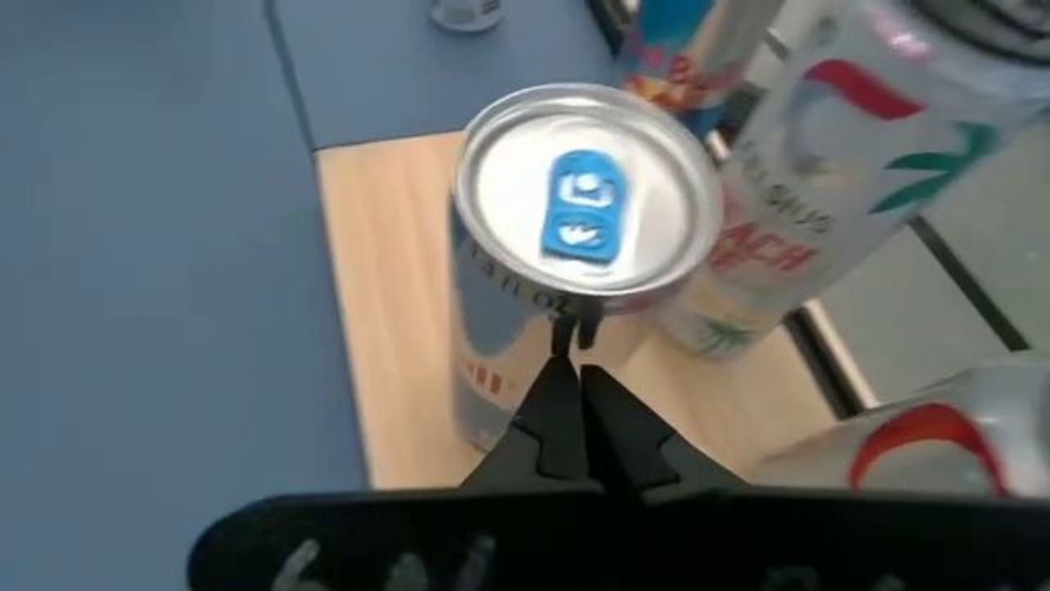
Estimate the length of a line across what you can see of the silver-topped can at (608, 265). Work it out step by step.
True size ≈ 4.7 cm
Edges: (454, 267), (698, 264)
Size in pixels = sqrt((698 - 454)^2 + (267 - 264)^2) = 244 px
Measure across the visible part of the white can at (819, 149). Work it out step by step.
True size ≈ 5.4 cm
Edges: (771, 90), (890, 235)
Size in pixels = sqrt((890 - 771)^2 + (235 - 90)^2) = 188 px
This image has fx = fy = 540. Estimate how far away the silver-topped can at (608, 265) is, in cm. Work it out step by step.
Depth = focal length * true size / size in pixels = 540 * 4.7 / 244 = 10.4 cm
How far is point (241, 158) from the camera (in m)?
0.317
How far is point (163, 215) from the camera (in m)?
0.291
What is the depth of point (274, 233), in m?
0.295
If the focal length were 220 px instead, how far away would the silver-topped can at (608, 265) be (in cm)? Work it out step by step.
Depth = focal length * true size / size in pixels = 220 * 4.7 / 244 = 4.2 cm
